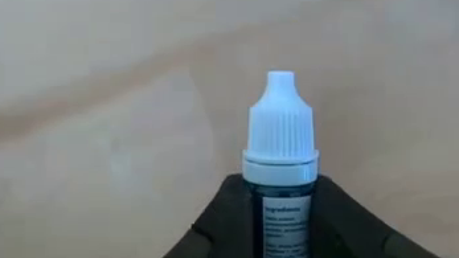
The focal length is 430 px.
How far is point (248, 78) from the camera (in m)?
0.135
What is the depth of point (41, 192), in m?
0.151
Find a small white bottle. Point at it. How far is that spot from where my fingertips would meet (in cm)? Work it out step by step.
Where the fingertips would meet: at (280, 191), depth ≈ 11.0 cm
Small white bottle: at (279, 154), depth ≈ 9.3 cm
Ahead = object depth − fingertip depth = 9.3 − 11.0 = -1.7 cm
Right of the fingertips ≈ -0.2 cm
Down from the fingertips ≈ -1.1 cm
Total distance = √(ahead² + right² + down²) = √((-1.7)² + (-0.2)² + (-1.1)²) = 2.0 cm
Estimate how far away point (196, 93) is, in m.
0.139
